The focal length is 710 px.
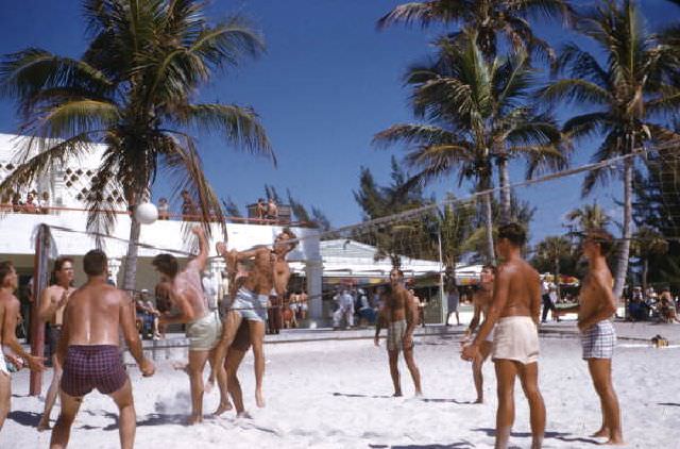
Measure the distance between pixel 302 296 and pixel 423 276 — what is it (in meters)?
9.91

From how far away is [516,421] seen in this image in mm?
6062

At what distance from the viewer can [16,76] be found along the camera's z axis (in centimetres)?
1267

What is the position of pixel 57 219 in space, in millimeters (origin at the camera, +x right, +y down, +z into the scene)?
(-7083, -120, 17844)

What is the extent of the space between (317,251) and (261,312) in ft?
47.7

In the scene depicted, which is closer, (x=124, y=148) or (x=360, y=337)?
(x=124, y=148)

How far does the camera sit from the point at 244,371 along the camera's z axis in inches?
428

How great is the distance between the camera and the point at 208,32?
1323 centimetres

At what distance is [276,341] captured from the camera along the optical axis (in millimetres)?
16125

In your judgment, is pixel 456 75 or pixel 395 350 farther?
pixel 456 75

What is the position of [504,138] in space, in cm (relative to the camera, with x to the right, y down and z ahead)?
(404, -210, 1748)

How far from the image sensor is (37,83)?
1298 cm

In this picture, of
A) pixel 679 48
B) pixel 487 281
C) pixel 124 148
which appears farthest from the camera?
pixel 679 48

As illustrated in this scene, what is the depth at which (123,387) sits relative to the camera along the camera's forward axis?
425 centimetres

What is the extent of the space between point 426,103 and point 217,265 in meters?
6.74

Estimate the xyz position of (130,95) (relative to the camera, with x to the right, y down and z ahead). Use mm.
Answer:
(-3945, -2427, 13359)

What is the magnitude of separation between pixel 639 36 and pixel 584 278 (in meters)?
13.9

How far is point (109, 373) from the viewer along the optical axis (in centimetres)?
418

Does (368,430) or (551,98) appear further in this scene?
(551,98)

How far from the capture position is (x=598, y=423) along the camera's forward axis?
5.89 meters

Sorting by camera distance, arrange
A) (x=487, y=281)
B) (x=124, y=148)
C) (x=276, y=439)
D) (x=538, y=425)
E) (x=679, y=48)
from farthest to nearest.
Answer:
(x=679, y=48) → (x=124, y=148) → (x=487, y=281) → (x=276, y=439) → (x=538, y=425)

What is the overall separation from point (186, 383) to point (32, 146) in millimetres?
6718

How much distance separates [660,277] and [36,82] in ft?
101
